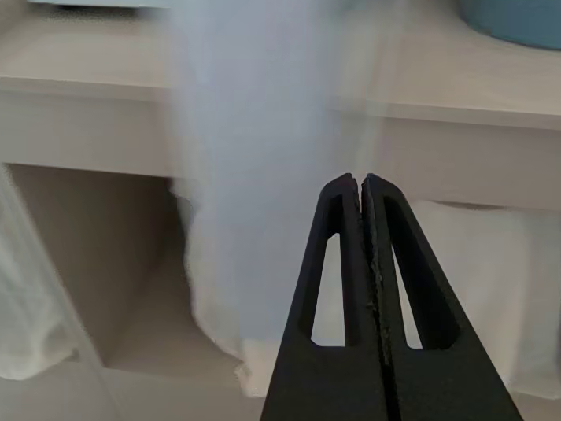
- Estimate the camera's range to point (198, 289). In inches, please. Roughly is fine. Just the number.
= 29
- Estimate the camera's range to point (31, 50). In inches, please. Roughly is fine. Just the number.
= 20
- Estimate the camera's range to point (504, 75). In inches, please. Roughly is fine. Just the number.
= 17
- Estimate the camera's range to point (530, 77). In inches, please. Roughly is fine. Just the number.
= 17
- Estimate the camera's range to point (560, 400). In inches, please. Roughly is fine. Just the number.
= 29
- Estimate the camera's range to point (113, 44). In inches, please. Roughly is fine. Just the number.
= 20
